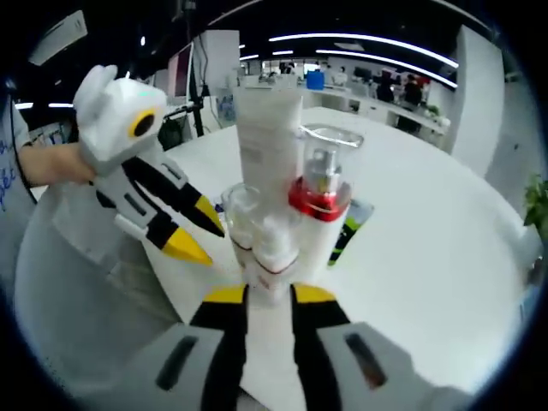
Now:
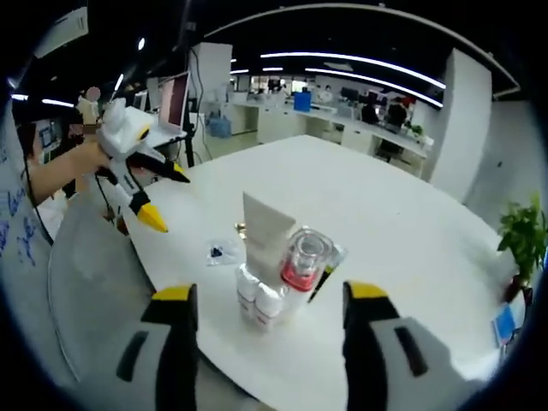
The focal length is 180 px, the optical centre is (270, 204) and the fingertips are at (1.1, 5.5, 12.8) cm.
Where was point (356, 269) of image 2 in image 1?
[385, 227]
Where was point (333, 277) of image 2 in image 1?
[358, 237]
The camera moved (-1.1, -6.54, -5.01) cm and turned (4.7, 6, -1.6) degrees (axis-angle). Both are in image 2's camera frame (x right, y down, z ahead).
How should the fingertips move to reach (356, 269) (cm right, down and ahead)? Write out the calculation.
Match in image 1: (385, 227)
Lens distortion: too large to triangulate
Estimated depth ≈ 31.1 cm
Right of the camera ≈ 17.0 cm
Down from the camera ≈ 12.9 cm
From the fingertips = (right, down, depth) - fingertips = (17.0, 12.9, 31.1) - (1.1, 5.5, 12.8) = (15.9, 7.4, 18.3) cm
If I closed now, would that point be between the fingertips? no
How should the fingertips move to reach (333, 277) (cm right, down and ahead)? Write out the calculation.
Match in image 1: (358, 237)
Lens distortion: too large to triangulate
Estimated depth ≈ 29.7 cm
Right of the camera ≈ 11.6 cm
Down from the camera ≈ 13.5 cm
From the fingertips = (right, down, depth) - fingertips = (11.6, 13.5, 29.7) - (1.1, 5.5, 12.8) = (10.5, 8.0, 16.9) cm
If I closed now, would that point be between the fingertips? no
